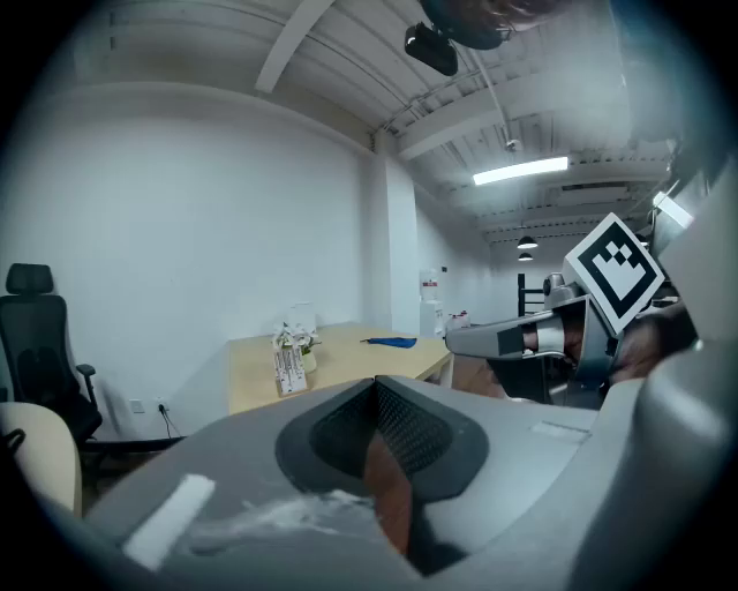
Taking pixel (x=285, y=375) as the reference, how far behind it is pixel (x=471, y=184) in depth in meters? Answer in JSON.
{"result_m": 2.17}
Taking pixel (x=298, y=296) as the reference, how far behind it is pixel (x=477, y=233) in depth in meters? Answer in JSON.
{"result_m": 3.32}
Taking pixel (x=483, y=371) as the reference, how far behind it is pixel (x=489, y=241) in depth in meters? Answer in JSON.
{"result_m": 2.96}
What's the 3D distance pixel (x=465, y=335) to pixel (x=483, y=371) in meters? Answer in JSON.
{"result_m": 2.42}
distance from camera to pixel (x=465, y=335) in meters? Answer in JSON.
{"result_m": 0.15}
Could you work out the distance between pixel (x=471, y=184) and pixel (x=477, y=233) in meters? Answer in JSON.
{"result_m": 2.38}
